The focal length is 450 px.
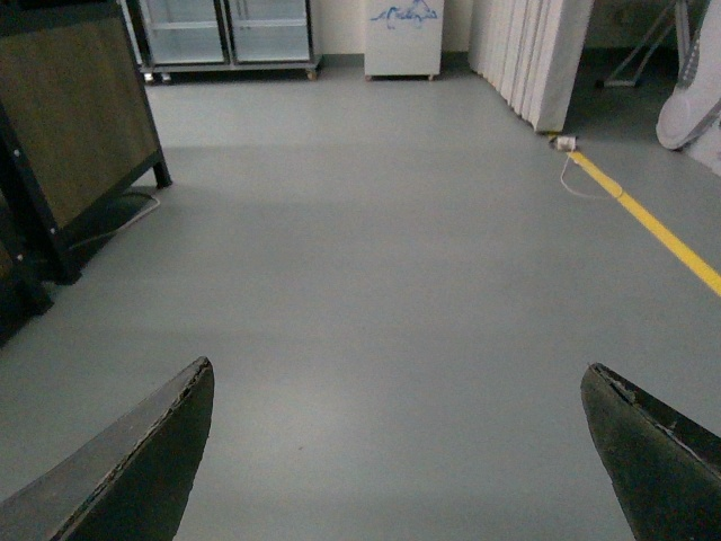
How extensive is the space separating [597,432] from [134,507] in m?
0.089

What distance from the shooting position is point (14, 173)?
1023 mm

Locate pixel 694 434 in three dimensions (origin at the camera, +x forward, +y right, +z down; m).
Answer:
(0.074, 0.056, 0.027)

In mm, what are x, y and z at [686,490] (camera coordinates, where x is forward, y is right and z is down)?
(71, 52, 35)

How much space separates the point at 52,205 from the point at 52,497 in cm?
132.5

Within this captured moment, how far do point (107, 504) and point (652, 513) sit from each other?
90mm

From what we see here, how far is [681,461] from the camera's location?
0.072 m

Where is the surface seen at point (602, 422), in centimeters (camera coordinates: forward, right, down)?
(9.2, 5.0, 3.0)

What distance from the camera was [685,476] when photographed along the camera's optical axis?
2.82 inches

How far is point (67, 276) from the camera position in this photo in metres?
1.149

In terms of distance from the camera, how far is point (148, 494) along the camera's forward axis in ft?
0.243

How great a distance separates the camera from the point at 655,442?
3.04 inches

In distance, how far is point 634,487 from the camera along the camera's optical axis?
0.272 ft

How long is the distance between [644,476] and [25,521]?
0.320 ft

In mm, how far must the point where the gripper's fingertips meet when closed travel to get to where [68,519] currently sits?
63

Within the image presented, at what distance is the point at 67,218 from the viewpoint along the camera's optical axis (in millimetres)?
1180

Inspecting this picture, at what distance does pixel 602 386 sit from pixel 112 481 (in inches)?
3.58

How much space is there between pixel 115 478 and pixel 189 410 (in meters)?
0.020

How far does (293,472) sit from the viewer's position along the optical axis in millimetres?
684
